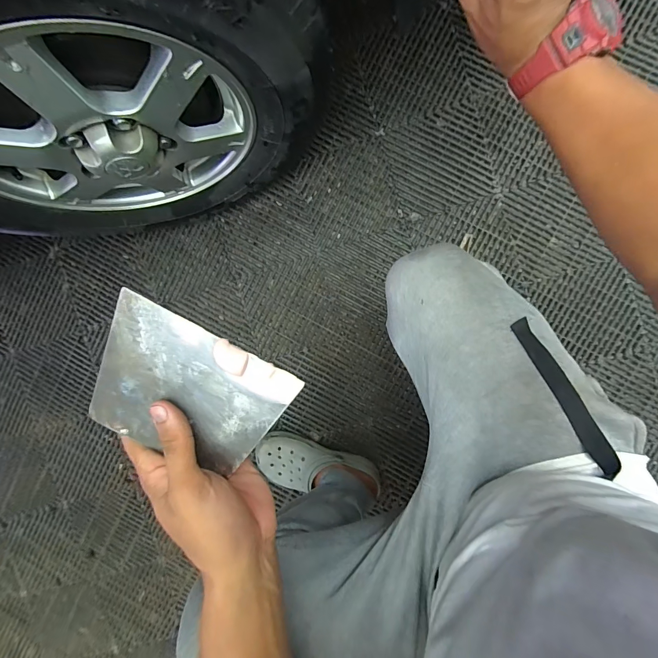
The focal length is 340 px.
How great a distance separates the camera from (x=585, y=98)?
0.272 metres

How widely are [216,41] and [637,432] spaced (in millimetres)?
652

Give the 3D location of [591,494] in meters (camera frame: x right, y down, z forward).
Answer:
(0.275, 0.174, 0.359)

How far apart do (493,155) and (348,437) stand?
691 millimetres

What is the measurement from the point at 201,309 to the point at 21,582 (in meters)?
0.846

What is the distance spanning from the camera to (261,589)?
0.814ft

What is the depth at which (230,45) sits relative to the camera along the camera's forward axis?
353 millimetres

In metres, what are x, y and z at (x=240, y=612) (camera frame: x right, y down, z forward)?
(-0.061, 0.197, 0.238)

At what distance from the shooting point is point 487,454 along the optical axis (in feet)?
1.377

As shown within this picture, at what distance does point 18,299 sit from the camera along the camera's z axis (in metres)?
0.828

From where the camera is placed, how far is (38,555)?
87.3 cm

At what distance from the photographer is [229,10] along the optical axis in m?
0.314

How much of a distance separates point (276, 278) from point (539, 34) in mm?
596

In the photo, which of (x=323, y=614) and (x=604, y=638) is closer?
(x=604, y=638)

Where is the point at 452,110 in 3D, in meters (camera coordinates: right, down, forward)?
(0.260, -0.461, 0.721)

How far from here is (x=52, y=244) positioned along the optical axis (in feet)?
2.673

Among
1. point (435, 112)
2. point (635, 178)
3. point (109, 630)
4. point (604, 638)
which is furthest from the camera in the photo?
point (109, 630)

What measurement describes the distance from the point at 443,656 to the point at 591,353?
0.686 meters

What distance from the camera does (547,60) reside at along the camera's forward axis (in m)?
0.286

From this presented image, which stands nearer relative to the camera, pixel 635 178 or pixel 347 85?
pixel 635 178

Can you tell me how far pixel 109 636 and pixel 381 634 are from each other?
91.6 cm

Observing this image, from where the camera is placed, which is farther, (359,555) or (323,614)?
(359,555)

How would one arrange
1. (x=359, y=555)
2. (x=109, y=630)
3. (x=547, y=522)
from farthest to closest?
(x=109, y=630) > (x=359, y=555) > (x=547, y=522)
